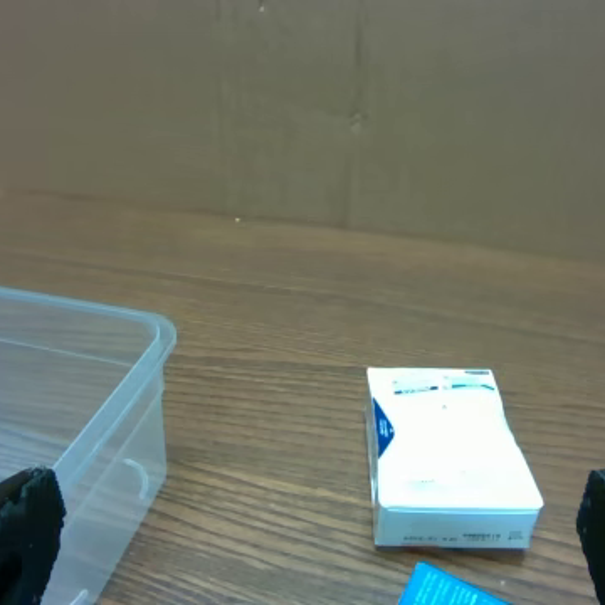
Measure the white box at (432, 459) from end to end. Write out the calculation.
Real size ~ 8.0 cm
Edge pixels: (370, 459), (525, 459)
Size in the image = 525 - 370 = 155 px
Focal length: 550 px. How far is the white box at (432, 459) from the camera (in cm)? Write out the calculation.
Distance = focal length * real size / size in the image = 550 * 8.0 / 155 = 28.4 cm
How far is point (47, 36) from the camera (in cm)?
59.2
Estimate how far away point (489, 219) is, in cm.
59.1
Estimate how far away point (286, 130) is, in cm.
58.9
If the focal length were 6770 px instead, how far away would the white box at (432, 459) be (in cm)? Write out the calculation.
Distance = focal length * real size / size in the image = 6770 * 8.0 / 155 = 349.4 cm
